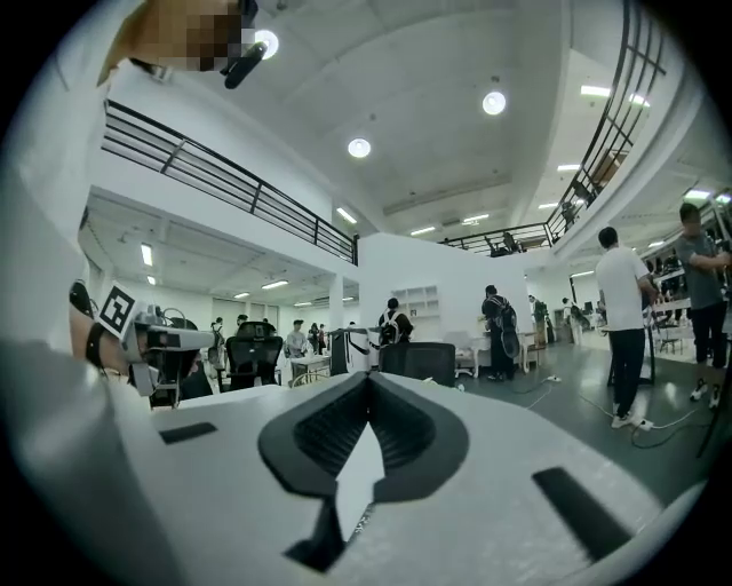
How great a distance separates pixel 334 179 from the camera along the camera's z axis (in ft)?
14.719

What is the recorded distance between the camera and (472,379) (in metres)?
2.552

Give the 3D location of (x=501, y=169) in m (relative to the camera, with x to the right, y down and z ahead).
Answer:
(4.502, -3.938, 4.223)

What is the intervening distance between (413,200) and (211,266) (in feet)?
23.306

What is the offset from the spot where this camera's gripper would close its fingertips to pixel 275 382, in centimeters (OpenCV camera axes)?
(-93.6, 92.5, 137.9)

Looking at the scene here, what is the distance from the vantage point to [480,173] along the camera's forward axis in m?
4.602

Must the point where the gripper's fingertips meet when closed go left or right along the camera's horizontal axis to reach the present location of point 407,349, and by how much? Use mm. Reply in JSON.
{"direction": "right", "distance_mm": 278}

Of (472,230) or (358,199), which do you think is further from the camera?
(472,230)

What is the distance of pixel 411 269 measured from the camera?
4.046 m

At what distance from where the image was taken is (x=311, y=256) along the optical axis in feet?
11.188

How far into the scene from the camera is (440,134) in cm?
359.0

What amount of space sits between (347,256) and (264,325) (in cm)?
373.7

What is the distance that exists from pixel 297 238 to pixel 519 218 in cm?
770.4

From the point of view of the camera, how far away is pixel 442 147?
398.3 cm

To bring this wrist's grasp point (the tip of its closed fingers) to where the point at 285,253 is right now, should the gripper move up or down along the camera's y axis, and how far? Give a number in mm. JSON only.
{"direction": "up", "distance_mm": 645}

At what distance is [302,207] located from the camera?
346.5 centimetres

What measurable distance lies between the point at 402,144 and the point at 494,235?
4.435m

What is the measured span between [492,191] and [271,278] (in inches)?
319.53

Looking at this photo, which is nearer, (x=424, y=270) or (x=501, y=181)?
(x=424, y=270)

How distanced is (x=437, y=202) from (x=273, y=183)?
5.862 meters

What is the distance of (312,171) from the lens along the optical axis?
3.896 meters

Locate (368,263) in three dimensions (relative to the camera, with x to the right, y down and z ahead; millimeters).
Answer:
(28, -639, 4722)

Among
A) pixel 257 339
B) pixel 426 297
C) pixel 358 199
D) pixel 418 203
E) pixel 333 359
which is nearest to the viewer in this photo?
pixel 257 339

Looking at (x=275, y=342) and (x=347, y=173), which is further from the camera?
(x=347, y=173)

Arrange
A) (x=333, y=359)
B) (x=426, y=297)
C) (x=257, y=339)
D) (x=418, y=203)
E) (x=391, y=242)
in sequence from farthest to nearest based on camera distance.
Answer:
(x=418, y=203)
(x=391, y=242)
(x=426, y=297)
(x=333, y=359)
(x=257, y=339)

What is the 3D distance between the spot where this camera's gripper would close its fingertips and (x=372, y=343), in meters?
3.541

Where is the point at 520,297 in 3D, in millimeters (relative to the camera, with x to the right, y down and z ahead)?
(3248, 218, 2923)
